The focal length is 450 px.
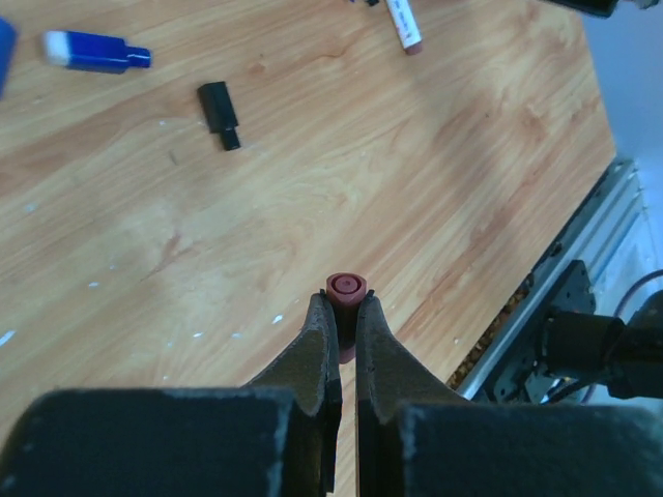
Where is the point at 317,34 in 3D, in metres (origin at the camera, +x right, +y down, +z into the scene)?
(-0.008, -0.131, 0.275)

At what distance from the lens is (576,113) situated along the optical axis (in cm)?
47.4

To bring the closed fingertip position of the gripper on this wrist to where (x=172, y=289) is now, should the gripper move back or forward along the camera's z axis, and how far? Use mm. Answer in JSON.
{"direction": "forward", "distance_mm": 76}

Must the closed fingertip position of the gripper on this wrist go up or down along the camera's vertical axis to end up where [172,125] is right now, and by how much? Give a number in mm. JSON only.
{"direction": "up", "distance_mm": 79}

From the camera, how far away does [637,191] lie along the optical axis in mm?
580

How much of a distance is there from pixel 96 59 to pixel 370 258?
186mm

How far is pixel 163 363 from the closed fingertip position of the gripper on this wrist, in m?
0.121

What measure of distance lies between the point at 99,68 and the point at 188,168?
0.056m

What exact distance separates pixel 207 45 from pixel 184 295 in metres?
0.129

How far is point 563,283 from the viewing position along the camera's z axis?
0.443 metres

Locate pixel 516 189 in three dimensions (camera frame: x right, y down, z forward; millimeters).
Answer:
(170, -54, 404)

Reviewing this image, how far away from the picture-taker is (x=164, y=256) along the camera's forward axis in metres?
0.223

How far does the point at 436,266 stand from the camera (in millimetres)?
340

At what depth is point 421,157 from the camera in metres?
0.329

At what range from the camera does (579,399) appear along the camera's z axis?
442 millimetres

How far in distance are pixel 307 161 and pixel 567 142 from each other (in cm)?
33.1

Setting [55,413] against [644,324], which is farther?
[644,324]

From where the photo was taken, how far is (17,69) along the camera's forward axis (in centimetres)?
18.8

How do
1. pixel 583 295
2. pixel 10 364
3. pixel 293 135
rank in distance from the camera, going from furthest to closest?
pixel 583 295 → pixel 293 135 → pixel 10 364

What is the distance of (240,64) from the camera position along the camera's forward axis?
24.6cm

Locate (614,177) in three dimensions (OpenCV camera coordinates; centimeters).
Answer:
(35.9, -9.0, 54.6)

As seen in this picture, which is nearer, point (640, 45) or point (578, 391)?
point (578, 391)

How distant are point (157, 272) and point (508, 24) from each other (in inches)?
14.52

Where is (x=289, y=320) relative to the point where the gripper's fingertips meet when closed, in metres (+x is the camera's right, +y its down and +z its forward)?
(-0.031, 0.023, 0.115)

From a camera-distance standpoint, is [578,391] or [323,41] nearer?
[323,41]

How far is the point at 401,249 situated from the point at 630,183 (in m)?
0.431

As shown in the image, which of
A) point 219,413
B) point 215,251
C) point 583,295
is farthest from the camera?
point 583,295
